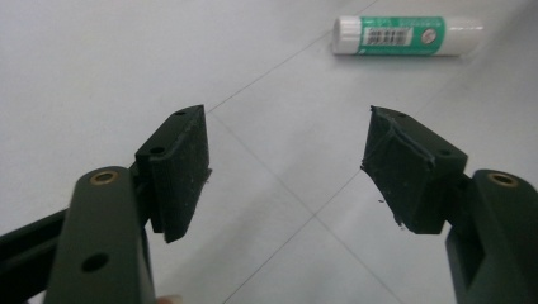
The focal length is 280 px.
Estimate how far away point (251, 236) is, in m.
0.140
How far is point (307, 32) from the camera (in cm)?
21.5
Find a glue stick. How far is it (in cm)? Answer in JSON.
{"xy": [423, 36], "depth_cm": 18.3}
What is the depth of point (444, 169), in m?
0.076
